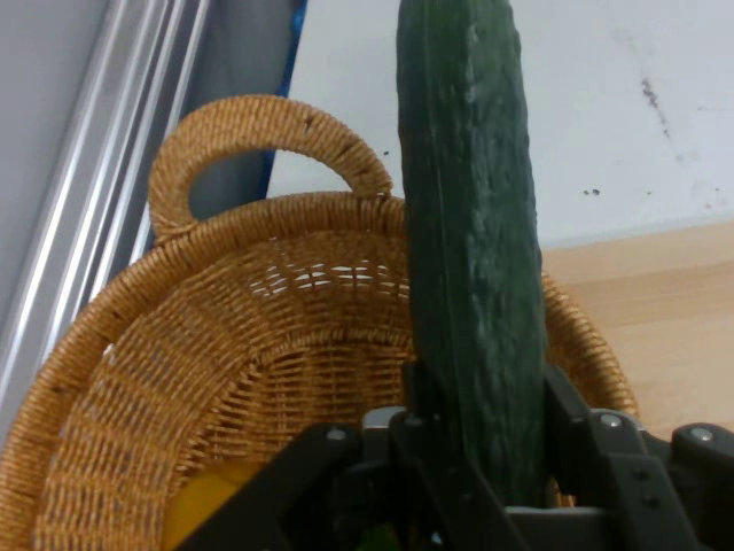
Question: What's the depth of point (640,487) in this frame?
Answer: 105 mm.

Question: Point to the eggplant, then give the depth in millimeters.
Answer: Eggplant not visible.

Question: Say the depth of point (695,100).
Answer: 364 mm.

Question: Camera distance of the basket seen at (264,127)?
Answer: 273 mm.

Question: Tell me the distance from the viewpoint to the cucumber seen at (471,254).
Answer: 151 mm.

